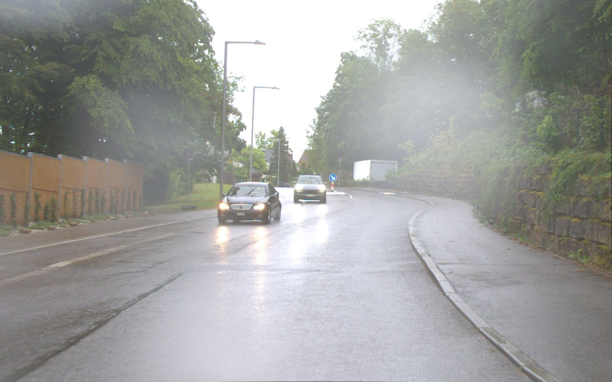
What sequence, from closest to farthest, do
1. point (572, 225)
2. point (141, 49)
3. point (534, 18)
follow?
1. point (572, 225)
2. point (141, 49)
3. point (534, 18)

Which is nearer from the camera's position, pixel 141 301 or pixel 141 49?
pixel 141 301

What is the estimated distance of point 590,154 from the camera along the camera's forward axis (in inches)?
829

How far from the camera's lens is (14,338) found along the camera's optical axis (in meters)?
10.2

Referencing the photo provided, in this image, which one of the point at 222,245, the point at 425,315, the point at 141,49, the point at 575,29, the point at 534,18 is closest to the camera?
the point at 425,315

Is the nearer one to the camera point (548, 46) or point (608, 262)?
point (608, 262)

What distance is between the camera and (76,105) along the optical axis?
41.1m

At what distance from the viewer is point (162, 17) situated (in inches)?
1513

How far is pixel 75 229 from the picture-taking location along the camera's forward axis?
28.3 metres

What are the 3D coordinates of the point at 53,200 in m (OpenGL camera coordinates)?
(-6.79, -0.36, -29.59)

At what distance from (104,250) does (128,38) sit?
60.0 feet

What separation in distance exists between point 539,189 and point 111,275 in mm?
12318

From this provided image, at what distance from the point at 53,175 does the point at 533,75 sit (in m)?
31.6

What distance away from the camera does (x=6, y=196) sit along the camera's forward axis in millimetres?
26112

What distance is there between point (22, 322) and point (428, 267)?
8962 mm

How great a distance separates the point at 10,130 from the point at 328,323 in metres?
36.3

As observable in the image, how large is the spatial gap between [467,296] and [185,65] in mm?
28186

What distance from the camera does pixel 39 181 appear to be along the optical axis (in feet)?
93.1

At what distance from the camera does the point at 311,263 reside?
19.3 m

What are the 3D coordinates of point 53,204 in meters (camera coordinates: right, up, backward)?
(-6.80, -0.47, -29.63)

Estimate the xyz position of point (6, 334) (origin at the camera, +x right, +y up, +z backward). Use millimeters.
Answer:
(-2820, -1391, -10362)

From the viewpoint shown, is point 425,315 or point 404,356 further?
point 425,315

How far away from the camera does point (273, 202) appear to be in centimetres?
3662
